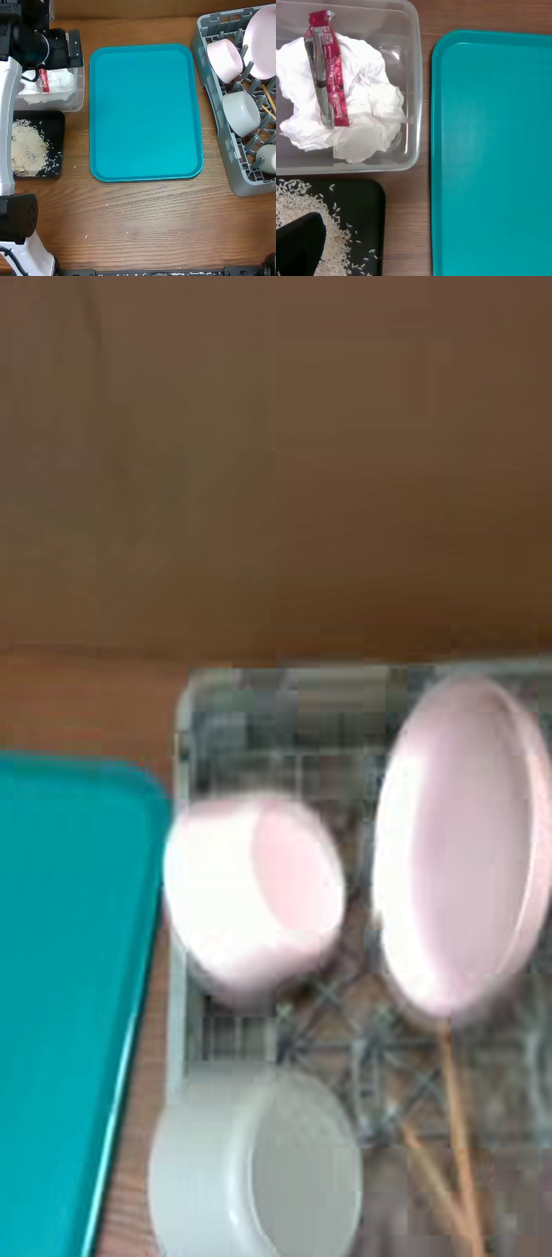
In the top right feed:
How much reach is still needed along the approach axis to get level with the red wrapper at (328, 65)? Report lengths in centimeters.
The red wrapper at (328, 65): 20.9 centimeters.
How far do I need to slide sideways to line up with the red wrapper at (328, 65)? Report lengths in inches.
Around 5.0 inches left.
